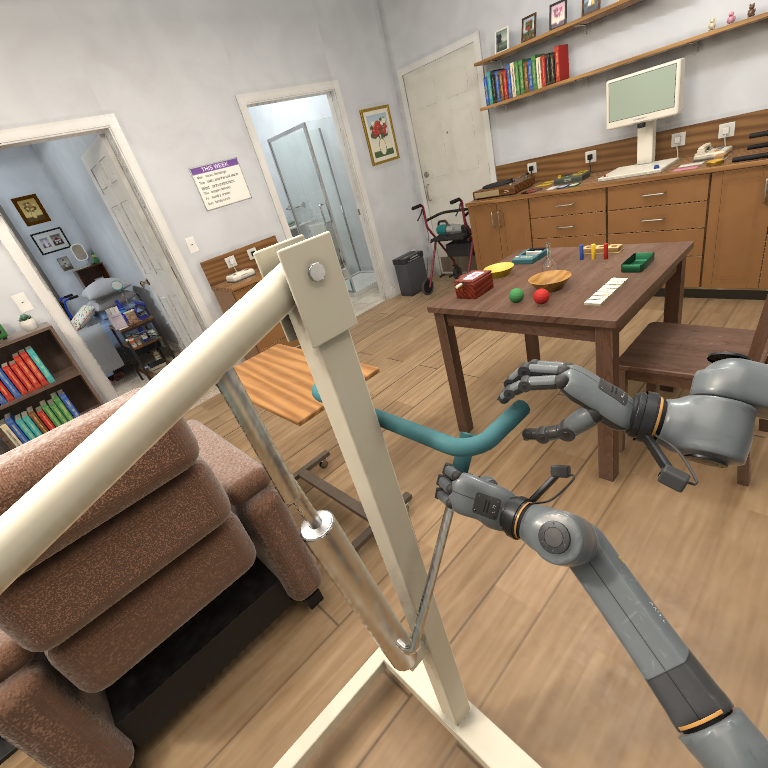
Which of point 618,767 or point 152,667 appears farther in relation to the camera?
point 152,667

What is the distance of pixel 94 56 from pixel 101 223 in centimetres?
240.6

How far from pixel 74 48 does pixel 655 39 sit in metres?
3.752

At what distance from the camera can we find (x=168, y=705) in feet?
4.356

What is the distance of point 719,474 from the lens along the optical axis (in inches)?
65.77

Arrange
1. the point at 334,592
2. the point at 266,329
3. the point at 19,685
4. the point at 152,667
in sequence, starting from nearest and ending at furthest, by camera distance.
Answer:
the point at 266,329, the point at 19,685, the point at 152,667, the point at 334,592

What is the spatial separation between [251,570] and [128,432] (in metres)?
1.359

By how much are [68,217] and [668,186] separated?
6683 mm

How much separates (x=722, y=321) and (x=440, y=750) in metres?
2.815

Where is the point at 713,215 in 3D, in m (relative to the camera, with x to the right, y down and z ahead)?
(2.054, -1.050, 2.625)

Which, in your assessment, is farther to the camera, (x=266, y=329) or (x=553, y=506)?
(x=553, y=506)

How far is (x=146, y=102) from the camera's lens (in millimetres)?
2939

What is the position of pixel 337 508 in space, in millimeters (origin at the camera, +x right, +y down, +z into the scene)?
(-228, 610, 2065)

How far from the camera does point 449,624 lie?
4.701 feet

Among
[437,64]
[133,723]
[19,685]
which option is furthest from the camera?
[437,64]

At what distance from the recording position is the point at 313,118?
534.7 cm

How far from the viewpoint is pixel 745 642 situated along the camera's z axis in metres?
1.177

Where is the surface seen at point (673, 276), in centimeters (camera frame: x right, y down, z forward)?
(130.8, -48.6, 190.2)

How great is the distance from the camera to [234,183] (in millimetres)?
3430

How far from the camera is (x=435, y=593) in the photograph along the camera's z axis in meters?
1.544

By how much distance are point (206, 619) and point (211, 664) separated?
137 millimetres

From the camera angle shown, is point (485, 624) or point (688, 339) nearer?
point (485, 624)

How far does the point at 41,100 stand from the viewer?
2.582 meters
